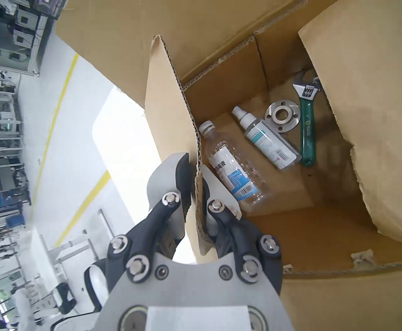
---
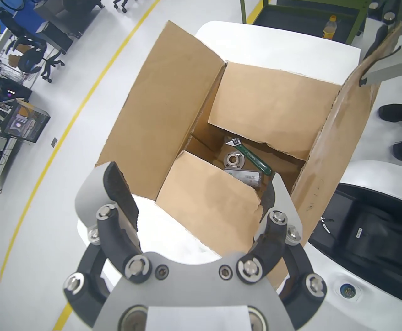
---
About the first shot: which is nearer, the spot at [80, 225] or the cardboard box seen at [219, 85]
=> The cardboard box seen at [219, 85] is the nearer one.
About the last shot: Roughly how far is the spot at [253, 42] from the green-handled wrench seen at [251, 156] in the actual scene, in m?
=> Around 0.409 meters, point to point.
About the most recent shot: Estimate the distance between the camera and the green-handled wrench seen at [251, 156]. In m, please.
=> I'd say 0.358 meters.
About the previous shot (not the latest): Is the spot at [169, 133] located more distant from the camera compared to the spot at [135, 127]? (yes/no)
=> No.
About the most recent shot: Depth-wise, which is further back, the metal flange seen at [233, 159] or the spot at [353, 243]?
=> The spot at [353, 243] is further.
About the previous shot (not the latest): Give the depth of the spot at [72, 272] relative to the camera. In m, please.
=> Around 2.443 meters.
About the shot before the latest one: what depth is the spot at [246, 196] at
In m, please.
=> Approximately 0.250 meters.
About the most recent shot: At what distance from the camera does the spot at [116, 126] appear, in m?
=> Roughly 0.243 meters.
